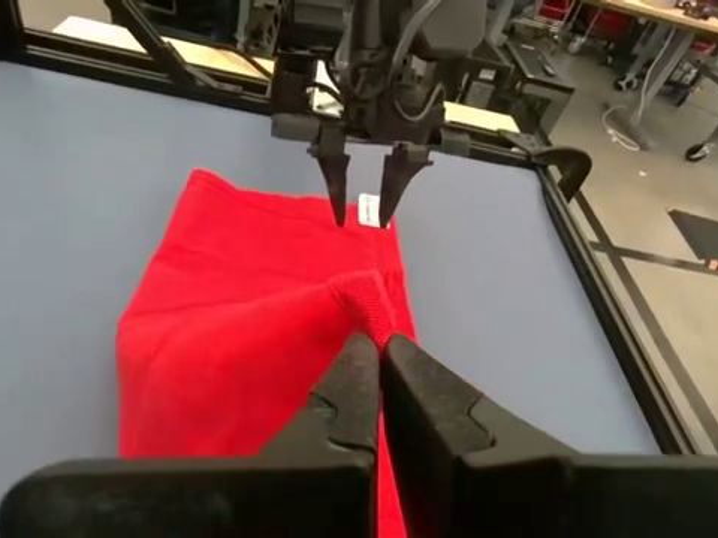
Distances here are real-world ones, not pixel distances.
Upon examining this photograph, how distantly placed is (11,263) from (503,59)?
2.202 metres

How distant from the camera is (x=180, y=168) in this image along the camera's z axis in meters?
0.525

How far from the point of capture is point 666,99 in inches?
164.93

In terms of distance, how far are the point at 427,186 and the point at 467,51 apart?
0.282 meters

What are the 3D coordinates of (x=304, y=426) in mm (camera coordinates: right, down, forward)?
(-7, 21, 66)

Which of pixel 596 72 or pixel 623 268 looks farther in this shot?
pixel 596 72

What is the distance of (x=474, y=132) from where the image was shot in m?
0.756

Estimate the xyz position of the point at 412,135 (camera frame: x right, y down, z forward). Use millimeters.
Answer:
(46, -118, 439)

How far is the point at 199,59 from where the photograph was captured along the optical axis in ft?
2.278

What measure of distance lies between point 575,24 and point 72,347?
17.714 ft

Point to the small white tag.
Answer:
(368, 212)

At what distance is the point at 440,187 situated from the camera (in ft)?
2.074

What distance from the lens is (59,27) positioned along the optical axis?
66.0 centimetres

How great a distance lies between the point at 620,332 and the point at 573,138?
302.1 cm

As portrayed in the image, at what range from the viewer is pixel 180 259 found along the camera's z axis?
1.407 ft

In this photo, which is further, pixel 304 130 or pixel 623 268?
pixel 623 268

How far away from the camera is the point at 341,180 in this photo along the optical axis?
443mm

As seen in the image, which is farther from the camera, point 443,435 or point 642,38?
point 642,38
